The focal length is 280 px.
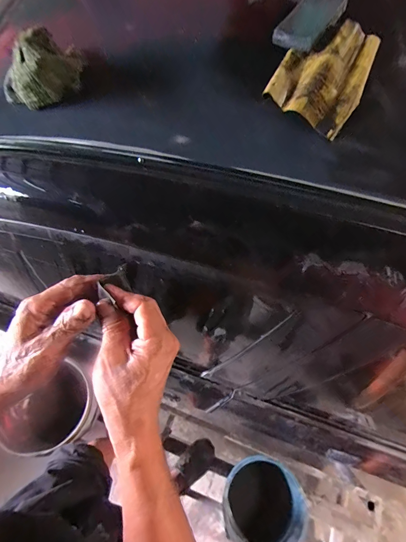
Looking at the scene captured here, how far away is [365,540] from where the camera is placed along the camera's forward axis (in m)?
1.01

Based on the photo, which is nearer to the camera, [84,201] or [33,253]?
[84,201]

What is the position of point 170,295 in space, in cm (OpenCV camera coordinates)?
(-4.8, 3.6, 42.1)

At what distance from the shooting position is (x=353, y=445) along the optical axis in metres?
0.64

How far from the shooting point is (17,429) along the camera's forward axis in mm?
1108

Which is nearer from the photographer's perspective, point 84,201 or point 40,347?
point 40,347

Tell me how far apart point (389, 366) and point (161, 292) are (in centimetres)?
121.9

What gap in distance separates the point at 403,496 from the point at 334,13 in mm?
1921

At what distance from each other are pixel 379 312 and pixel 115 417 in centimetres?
28.9

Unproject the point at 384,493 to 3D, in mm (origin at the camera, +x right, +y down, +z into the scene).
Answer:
(894, 1095, 1387)

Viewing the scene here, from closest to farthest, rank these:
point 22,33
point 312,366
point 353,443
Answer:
point 22,33 < point 312,366 < point 353,443

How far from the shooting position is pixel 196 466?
1053mm

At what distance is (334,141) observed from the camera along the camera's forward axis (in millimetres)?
308

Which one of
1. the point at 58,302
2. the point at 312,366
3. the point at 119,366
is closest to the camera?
the point at 119,366

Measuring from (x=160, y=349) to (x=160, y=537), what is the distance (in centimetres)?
14.8

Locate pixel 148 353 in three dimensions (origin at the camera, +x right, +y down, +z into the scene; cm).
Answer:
(-4.8, 7.3, 24.8)

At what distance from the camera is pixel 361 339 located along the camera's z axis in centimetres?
35.4

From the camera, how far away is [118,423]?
9.45 inches

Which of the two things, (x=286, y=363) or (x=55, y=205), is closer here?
(x=55, y=205)

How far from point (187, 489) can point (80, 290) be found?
1153 millimetres

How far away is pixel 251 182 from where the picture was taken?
31.0cm

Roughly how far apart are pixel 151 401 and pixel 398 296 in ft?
0.88

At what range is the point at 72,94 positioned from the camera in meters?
0.36
